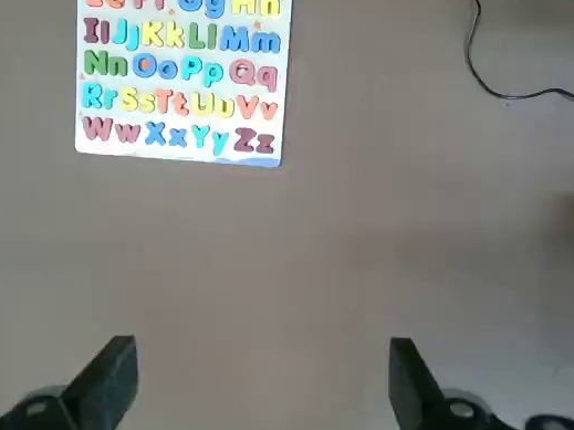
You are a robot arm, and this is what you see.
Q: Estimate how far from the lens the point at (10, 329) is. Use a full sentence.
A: The depth of the point at (10, 329) is 26.9 inches.
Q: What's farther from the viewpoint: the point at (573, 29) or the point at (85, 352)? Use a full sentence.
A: Of the pair the point at (573, 29) and the point at (85, 352), the one farther out is the point at (85, 352).
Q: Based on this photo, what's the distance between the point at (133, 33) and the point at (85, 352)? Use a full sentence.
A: The point at (133, 33) and the point at (85, 352) are 19.3 inches apart.
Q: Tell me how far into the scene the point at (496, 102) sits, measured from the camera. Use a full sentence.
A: The point at (496, 102) sits 22.6 inches from the camera.
